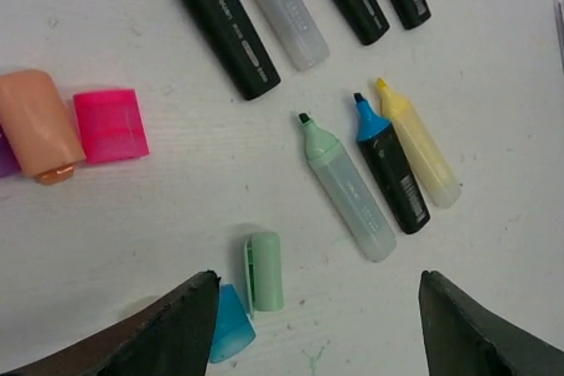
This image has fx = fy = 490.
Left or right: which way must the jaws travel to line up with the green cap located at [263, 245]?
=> left
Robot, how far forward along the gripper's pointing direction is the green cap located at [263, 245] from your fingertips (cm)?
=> about 6.6 cm
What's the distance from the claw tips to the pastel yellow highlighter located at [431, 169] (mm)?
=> about 197 mm
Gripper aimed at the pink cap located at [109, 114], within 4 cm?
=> no
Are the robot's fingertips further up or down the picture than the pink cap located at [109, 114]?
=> down
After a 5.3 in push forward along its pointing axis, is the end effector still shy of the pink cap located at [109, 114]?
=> no
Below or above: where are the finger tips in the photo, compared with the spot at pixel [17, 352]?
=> above
